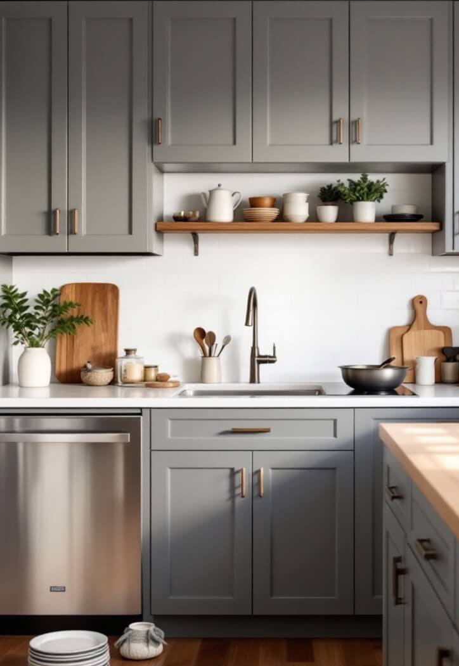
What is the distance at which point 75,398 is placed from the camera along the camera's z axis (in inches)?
144

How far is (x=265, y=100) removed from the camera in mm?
3903

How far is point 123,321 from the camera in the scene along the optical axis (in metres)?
4.32

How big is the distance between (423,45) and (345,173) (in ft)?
2.18

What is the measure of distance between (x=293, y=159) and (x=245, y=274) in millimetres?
632

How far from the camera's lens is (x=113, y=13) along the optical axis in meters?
3.92

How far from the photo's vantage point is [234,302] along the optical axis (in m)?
4.30

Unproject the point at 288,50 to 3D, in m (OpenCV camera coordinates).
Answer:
(0.25, -1.20, 3.90)

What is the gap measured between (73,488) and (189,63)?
1823 millimetres

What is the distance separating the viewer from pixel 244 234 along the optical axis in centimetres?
429

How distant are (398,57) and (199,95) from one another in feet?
2.82

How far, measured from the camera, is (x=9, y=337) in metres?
4.32

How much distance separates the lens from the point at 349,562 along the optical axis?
12.1ft

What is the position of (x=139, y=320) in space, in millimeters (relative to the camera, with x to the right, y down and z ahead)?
(-419, -59, 4321)

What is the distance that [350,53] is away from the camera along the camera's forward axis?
12.8 ft

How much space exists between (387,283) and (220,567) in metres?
1.49

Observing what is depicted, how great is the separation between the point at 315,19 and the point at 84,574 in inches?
97.1

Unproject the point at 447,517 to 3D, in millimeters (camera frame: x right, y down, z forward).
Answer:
(399, 338, 1703)
